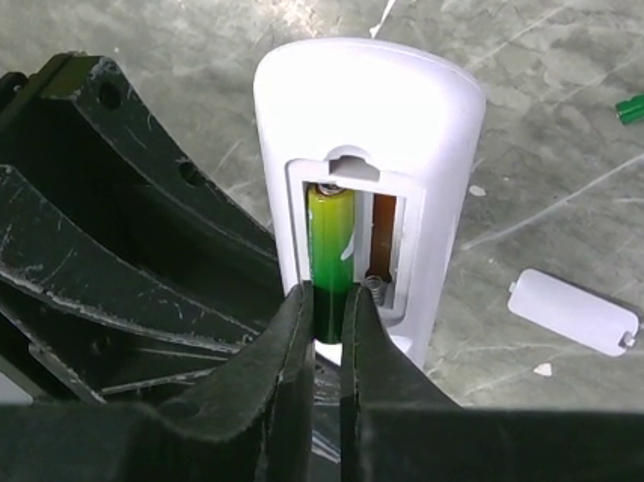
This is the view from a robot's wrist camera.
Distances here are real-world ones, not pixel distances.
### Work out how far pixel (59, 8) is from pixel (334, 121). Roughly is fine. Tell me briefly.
About 30 centimetres, straight-line.

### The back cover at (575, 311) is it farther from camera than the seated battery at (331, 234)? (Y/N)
Y.

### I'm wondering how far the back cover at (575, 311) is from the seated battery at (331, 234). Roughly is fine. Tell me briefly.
Roughly 21 centimetres in a straight line.

